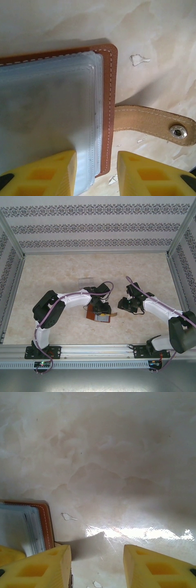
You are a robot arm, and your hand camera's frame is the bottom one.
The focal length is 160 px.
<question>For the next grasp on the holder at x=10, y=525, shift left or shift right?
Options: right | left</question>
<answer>left</answer>
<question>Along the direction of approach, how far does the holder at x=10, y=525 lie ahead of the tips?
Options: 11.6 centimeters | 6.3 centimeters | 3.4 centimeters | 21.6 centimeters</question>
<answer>6.3 centimeters</answer>
